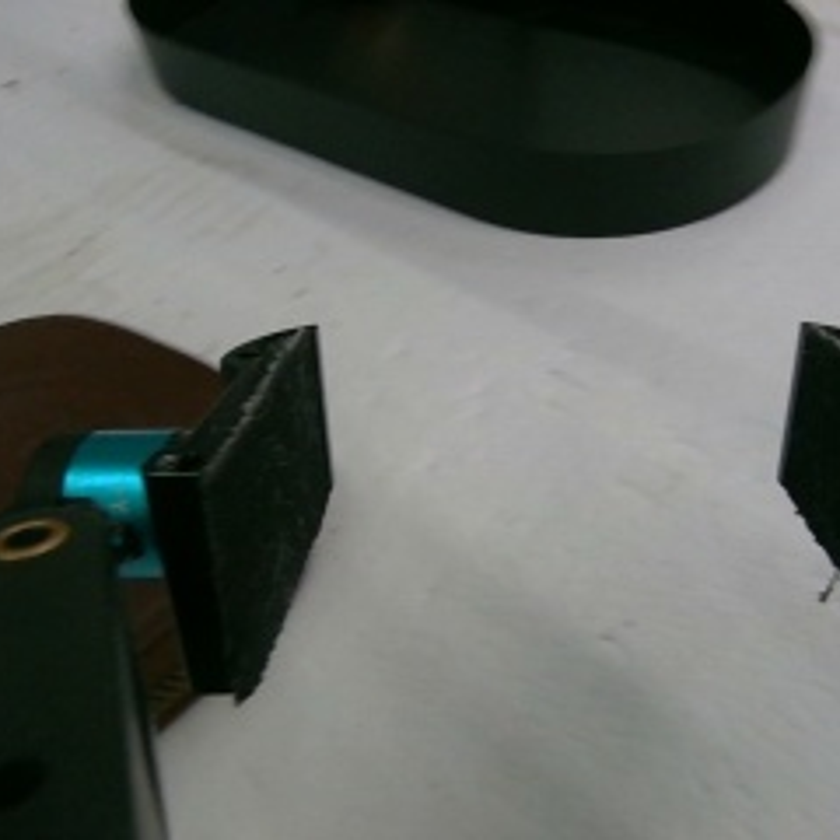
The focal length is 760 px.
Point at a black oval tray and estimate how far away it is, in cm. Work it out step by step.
Position in the image: (582, 117)
Opposite edges: (218, 117), (792, 117)
Apparent size = 792 - 218 = 574 px
Real size ≈ 21.2 cm
Distance from the camera = focal length * real size / apparent size = 760 * 21.2 / 574 = 28.1 cm
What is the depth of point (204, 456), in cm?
7.8
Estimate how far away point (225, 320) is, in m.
0.23
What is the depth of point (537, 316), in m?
0.22
